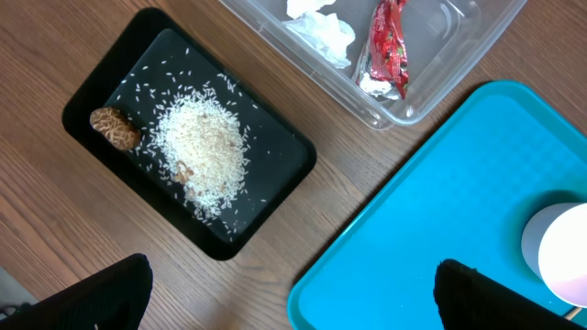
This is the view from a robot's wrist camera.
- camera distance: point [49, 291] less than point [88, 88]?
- No.
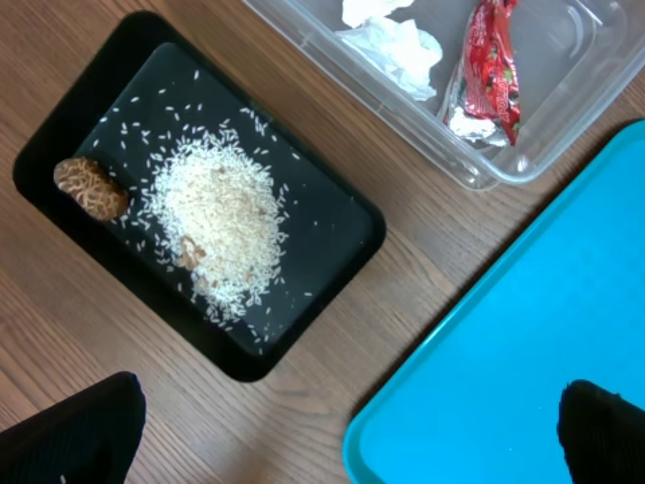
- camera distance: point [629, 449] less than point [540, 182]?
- Yes.
